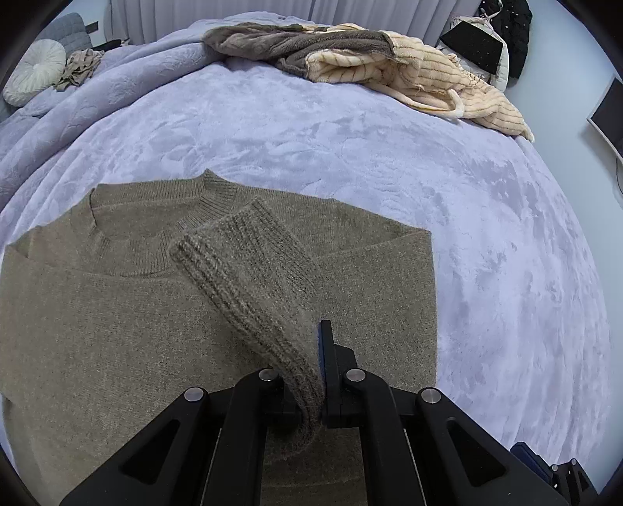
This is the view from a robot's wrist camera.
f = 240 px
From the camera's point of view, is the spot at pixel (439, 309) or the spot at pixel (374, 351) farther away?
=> The spot at pixel (439, 309).
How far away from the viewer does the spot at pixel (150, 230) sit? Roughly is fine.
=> 156 mm.
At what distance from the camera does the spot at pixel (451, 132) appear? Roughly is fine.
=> 284 mm.
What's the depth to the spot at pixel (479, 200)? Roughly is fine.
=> 225 mm.
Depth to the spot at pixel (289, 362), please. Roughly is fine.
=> 68 mm.
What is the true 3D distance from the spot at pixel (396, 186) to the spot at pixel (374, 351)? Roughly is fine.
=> 150 mm.
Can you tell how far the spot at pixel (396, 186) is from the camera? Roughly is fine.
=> 206 mm.
